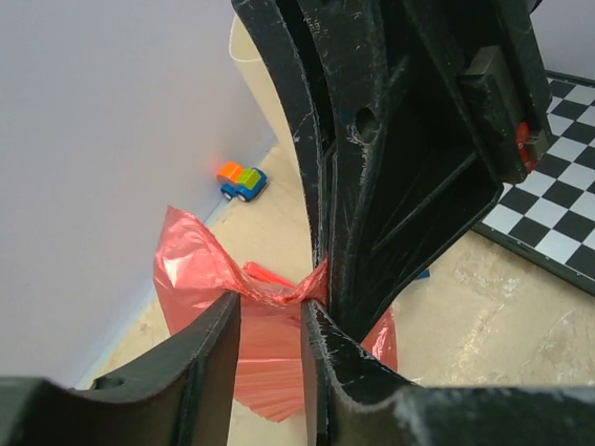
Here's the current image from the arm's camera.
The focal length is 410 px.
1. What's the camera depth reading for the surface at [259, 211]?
71.3 cm
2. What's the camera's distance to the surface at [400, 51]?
11.1 cm
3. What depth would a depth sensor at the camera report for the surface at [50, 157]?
53.2 cm
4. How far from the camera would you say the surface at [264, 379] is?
18.6 cm
